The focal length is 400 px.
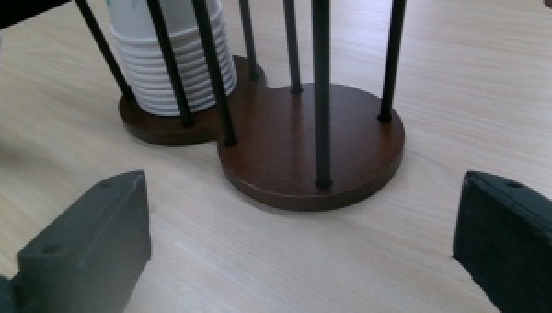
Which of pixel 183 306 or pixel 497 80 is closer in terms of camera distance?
pixel 183 306

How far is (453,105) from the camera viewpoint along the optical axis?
10.09 inches

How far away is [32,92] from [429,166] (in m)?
0.321

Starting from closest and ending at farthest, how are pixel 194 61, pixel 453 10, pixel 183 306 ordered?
pixel 183 306
pixel 194 61
pixel 453 10

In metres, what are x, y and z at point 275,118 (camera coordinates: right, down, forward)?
(-0.001, -0.023, 0.248)

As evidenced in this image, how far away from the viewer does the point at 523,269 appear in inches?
2.84

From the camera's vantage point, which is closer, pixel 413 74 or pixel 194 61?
pixel 194 61

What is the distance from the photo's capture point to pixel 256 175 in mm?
210

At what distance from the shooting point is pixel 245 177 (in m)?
0.210

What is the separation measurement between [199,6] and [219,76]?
36 mm

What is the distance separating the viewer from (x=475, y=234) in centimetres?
8.6

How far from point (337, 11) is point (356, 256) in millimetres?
286

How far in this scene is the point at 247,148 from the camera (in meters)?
0.229

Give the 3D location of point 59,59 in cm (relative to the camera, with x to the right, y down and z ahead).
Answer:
(-20.9, -9.4, 38.3)

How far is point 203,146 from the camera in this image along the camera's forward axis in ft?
0.826

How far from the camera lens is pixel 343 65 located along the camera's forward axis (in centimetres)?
31.2

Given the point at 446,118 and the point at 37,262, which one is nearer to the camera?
the point at 37,262

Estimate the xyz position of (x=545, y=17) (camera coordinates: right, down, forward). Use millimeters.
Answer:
(222, -114, 336)

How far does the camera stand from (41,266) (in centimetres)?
6.4

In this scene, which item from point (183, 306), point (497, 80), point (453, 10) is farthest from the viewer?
point (453, 10)

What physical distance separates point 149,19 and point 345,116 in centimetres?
12.5

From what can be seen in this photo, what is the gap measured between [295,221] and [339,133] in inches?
2.42
